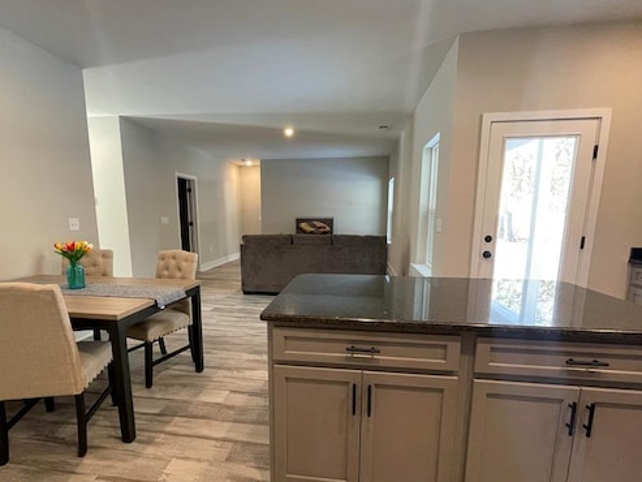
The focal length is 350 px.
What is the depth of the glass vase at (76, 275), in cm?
243.0
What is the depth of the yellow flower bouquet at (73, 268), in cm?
239.5
